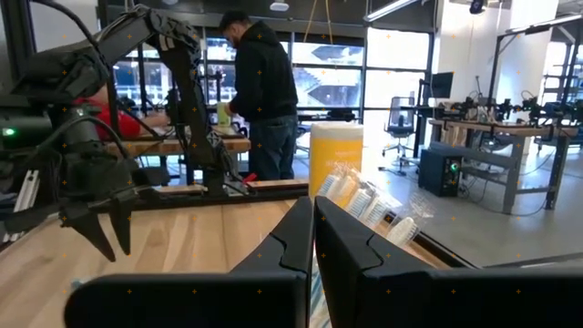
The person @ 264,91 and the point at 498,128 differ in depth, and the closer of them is the person @ 264,91.
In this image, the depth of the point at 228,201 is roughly 0.72 metres.
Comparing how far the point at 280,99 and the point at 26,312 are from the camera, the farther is the point at 280,99.
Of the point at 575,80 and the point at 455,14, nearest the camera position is the point at 575,80.
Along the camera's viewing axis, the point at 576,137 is 2.81 metres out.
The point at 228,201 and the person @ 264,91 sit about 1.16 metres from each other.
